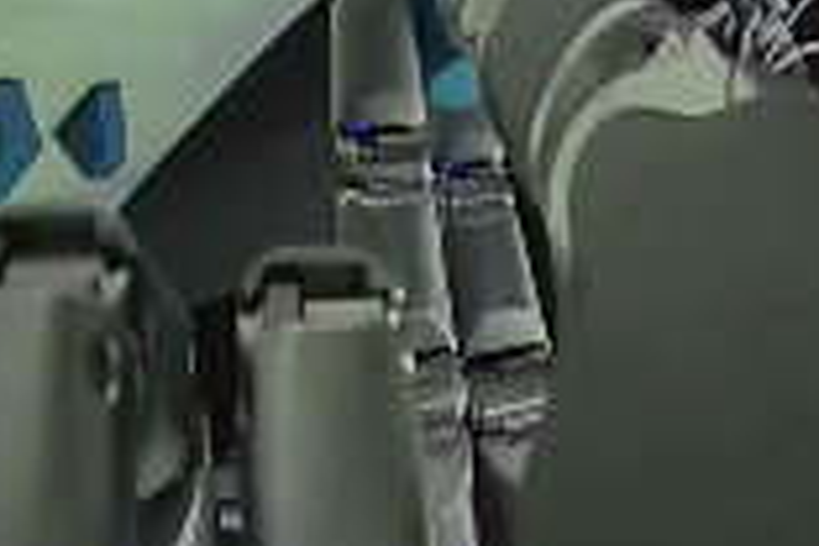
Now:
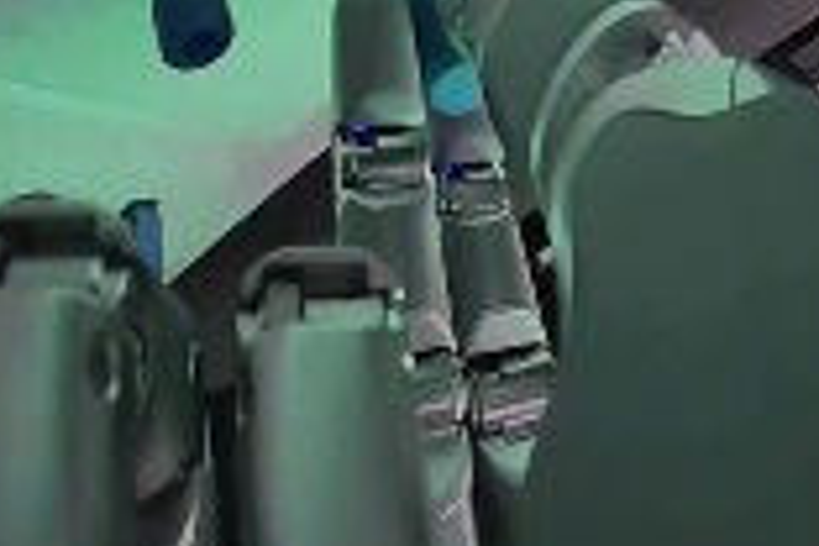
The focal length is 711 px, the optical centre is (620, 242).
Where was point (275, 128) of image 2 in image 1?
[227, 1]
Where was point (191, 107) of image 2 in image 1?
out of view
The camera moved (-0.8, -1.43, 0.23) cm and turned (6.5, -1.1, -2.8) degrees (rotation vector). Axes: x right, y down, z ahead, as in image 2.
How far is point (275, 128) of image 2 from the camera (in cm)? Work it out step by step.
In image 1: (227, 1)
Lens distortion: too large to triangulate
Estimated depth ≈ 19.7 cm
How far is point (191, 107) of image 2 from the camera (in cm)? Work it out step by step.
In image 1: out of view, so can't triangulate
Estimated depth ≈ 15.4 cm
